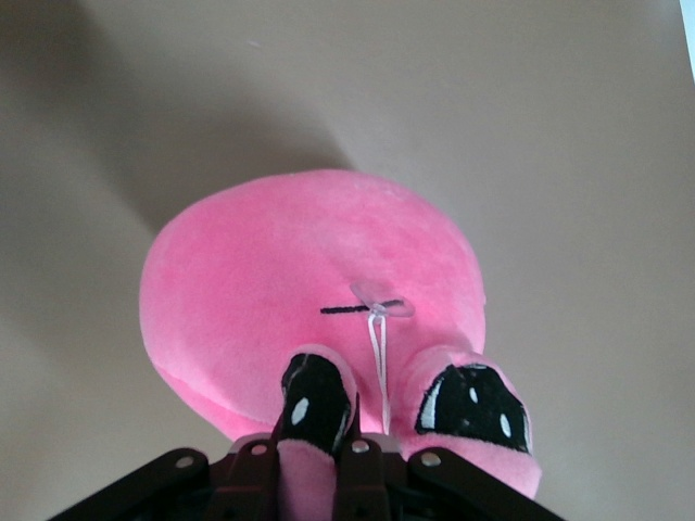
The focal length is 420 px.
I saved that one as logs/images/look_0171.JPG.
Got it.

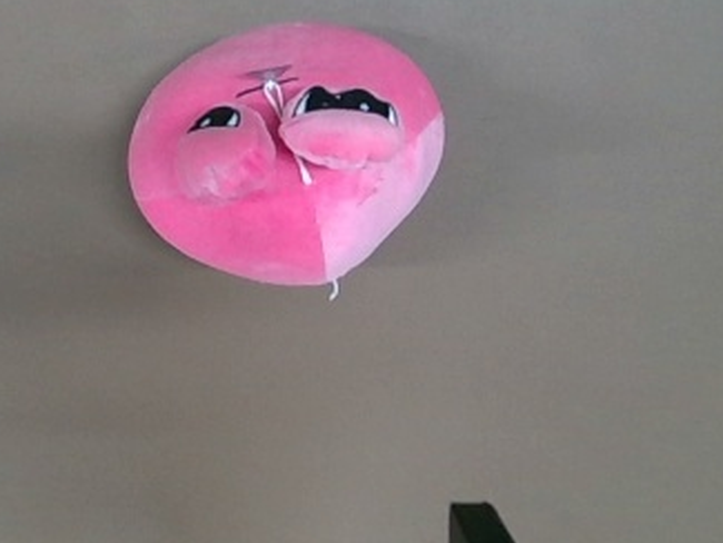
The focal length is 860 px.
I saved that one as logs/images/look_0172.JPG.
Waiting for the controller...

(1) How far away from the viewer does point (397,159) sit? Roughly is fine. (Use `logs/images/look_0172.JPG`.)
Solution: roughly 0.45 m
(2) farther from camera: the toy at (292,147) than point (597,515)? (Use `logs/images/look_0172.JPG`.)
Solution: nope
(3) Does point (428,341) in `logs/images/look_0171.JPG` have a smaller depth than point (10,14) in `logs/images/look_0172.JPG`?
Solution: yep
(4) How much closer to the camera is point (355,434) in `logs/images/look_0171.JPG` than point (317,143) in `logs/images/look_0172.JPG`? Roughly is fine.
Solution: 0.27 m
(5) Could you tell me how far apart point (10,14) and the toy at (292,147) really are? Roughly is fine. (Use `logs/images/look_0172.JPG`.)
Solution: roughly 0.26 m
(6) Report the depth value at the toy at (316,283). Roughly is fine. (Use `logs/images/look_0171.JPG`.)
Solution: roughly 0.20 m
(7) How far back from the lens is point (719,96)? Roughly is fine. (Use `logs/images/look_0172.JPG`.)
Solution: roughly 0.60 m
